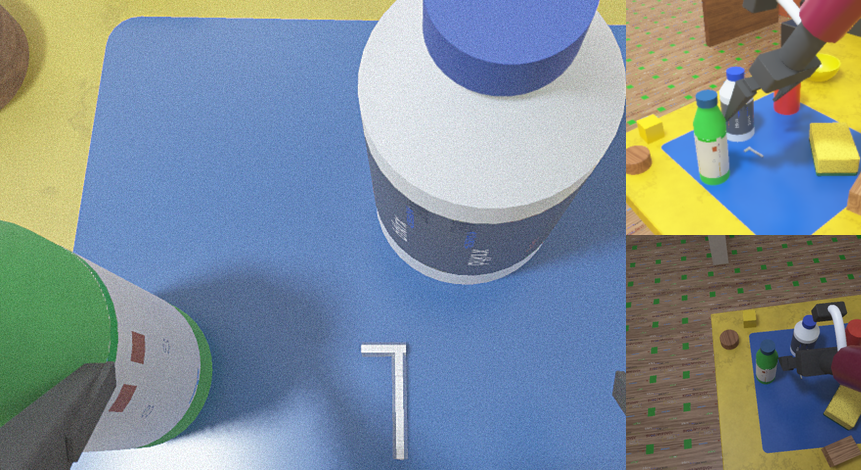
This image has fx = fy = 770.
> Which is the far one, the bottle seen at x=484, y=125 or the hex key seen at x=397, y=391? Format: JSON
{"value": "hex key"}
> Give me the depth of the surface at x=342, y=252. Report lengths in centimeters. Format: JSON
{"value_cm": 25.3}
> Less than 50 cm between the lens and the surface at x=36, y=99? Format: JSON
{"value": true}
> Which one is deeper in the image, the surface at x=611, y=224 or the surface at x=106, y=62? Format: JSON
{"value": "surface at x=106, y=62"}
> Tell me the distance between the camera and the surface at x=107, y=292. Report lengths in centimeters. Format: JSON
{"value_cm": 17.1}
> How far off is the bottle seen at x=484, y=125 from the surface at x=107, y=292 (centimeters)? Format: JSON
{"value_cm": 8.8}
